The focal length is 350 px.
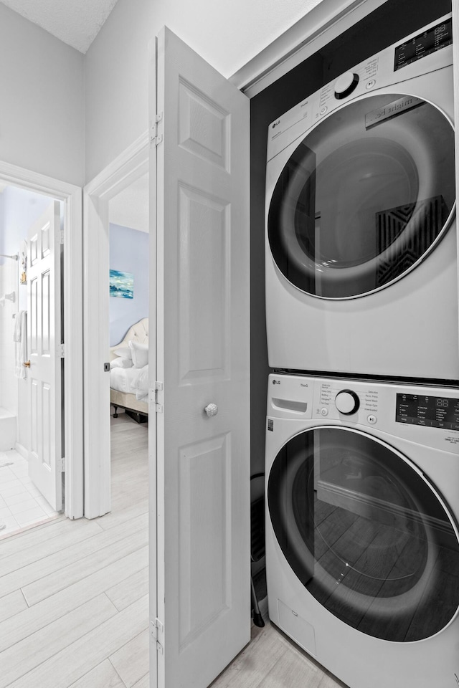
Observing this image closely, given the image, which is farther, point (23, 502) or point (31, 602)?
point (23, 502)

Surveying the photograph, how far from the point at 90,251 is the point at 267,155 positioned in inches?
50.4

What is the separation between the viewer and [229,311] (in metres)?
1.19

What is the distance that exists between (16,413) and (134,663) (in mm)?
3022

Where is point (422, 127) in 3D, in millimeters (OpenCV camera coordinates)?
(488, -548, 895)

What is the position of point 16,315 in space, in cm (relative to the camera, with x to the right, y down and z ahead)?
(-201, -27, 334)

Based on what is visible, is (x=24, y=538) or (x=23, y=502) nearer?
(x=24, y=538)

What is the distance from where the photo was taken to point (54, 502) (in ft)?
7.37

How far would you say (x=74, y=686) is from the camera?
1.14m

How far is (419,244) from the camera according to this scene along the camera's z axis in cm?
91

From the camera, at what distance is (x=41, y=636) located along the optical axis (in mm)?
1349

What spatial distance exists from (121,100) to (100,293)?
1046mm

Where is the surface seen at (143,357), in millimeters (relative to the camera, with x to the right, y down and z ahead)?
(-1111, 180, 4551)

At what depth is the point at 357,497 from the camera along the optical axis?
105cm

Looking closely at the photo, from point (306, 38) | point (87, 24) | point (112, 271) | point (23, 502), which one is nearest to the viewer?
point (306, 38)

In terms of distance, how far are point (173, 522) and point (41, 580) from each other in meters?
1.15

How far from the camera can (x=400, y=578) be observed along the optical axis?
0.96 meters

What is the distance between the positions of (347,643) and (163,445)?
84 centimetres

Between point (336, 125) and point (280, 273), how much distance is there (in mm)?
473

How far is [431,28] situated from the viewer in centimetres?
89

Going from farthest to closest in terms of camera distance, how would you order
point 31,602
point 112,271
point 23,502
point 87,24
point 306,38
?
point 112,271 > point 23,502 > point 87,24 > point 31,602 > point 306,38

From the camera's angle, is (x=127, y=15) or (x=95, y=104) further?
(x=95, y=104)

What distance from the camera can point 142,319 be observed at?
5812mm
